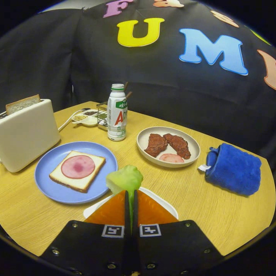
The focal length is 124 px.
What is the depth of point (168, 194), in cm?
23.5
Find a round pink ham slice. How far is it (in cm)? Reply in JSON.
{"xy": [78, 167], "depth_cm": 26.3}
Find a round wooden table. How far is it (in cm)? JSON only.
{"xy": [211, 207], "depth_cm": 18.8}
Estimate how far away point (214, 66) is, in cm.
35.9
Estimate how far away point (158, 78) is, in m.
0.545
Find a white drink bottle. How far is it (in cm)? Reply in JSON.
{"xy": [117, 112], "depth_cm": 36.2}
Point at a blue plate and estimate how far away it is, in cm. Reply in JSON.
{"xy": [50, 188], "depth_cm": 21.2}
